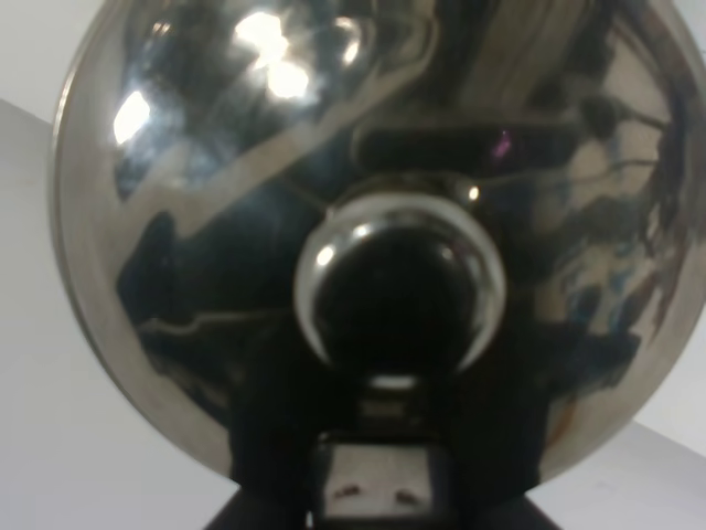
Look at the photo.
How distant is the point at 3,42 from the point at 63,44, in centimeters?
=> Approx. 2.8cm
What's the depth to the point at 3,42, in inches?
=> Approx. 10.8in
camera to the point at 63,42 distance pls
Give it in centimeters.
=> Approx. 26.7cm
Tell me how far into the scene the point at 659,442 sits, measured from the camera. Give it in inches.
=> Approx. 17.9in
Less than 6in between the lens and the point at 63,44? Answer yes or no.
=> No
